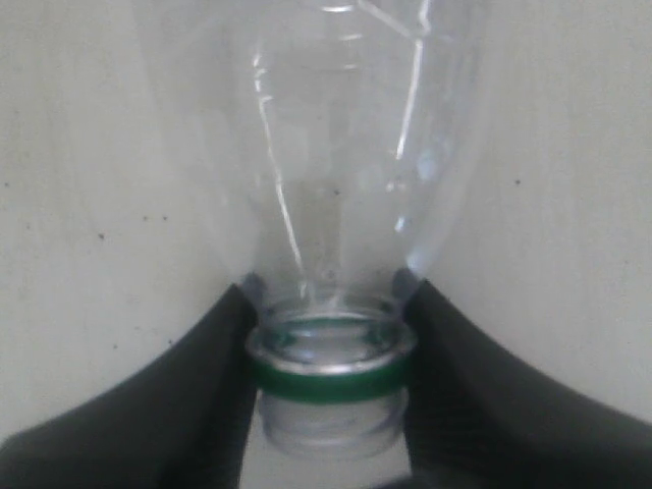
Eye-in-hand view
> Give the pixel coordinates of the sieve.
Sieve not visible
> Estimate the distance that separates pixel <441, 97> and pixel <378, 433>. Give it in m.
Approximately 0.082 meters
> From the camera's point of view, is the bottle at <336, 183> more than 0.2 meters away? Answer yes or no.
No
